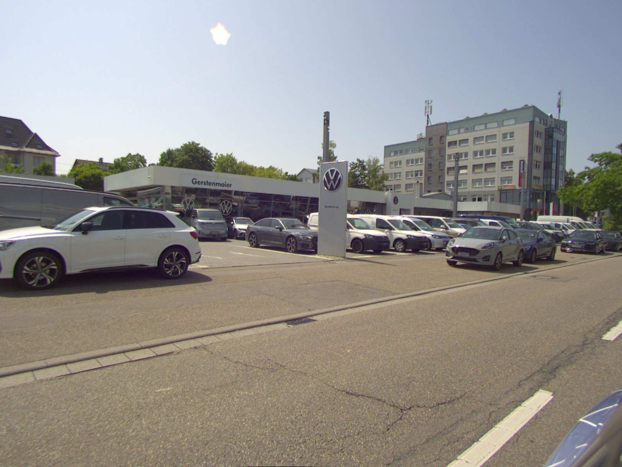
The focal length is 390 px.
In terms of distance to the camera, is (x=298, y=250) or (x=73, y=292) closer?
(x=73, y=292)

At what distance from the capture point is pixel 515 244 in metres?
15.3

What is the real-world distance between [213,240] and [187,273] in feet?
44.8

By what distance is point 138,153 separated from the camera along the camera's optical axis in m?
74.3

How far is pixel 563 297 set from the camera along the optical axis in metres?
9.09

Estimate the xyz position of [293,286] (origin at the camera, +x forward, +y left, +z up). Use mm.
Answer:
(8749, 414, -1155)

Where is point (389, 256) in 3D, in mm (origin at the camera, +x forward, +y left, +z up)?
(16768, -3304, -936)

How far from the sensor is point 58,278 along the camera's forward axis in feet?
23.0

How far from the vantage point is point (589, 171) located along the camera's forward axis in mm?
42864

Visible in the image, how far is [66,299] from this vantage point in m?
6.37

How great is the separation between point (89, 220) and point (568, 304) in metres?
9.88

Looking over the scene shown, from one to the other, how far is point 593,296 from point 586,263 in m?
11.4

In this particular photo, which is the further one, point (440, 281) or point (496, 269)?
point (496, 269)

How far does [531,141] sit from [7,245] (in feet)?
290

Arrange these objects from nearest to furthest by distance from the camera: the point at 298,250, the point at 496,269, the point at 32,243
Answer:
the point at 32,243 → the point at 496,269 → the point at 298,250

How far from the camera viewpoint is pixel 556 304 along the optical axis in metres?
8.13

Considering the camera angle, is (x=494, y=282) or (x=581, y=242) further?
(x=581, y=242)

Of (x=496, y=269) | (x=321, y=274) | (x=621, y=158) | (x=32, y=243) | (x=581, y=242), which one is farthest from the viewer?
(x=621, y=158)

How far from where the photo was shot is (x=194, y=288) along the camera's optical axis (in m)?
7.87

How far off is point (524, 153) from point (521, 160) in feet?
4.63

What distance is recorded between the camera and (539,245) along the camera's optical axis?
18.0 meters

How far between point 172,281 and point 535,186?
3336 inches

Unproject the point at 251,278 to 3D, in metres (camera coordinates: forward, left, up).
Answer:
(9.52, 1.49, -1.06)
